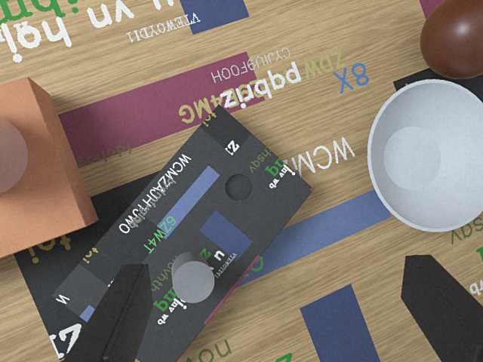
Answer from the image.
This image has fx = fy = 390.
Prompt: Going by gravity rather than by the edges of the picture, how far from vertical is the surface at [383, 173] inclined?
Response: 49 deg.

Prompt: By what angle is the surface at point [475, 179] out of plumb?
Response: 43 deg.

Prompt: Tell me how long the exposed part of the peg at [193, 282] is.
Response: 3.0 centimetres.

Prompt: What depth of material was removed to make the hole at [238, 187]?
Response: 0.4 centimetres.

